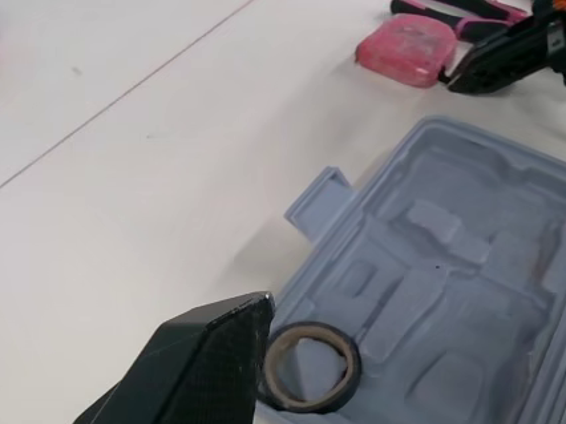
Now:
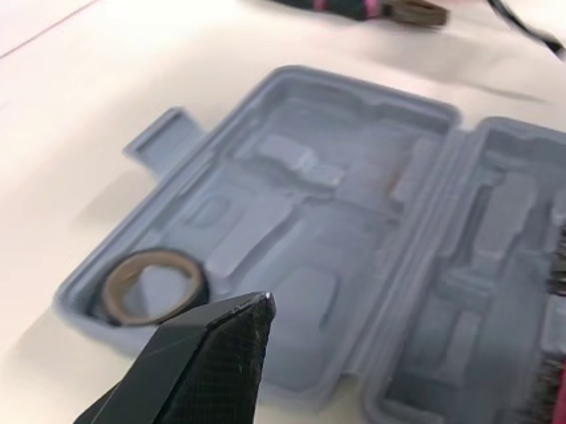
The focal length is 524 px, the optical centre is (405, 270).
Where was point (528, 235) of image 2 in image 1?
out of view
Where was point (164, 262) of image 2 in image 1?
[317, 336]
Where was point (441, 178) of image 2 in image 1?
out of view
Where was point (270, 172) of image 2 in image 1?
[416, 238]
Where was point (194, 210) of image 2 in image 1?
[343, 277]
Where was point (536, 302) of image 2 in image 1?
out of view
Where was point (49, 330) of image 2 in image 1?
hidden
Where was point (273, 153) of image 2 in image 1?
[420, 219]
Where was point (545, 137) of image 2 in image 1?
out of view
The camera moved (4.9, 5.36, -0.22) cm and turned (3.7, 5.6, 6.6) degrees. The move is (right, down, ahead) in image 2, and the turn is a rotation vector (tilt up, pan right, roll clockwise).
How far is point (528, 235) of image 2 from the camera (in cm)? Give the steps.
Match in image 1: out of view, so can't triangulate
Depth by eye ≈ 25.5 cm
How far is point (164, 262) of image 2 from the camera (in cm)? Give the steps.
Match in image 1: (317, 336)
Lens distortion: small
With the camera's turn undone = (317, 336) rotated by (-3.7, -5.6, -6.6) degrees = (273, 385)
Shift in y = 385 - 262 = 123 px
Pixels from centre = 385 - 270 = 115 px
Depth = (focal length × move down - pixels from centre × move ahead) / shift = (524 × 5.36 - 115 × (-0.22)) / 123 = (2808.64 - (-25.3)) / 123 = 2833.94 / 123 = 23.0 cm
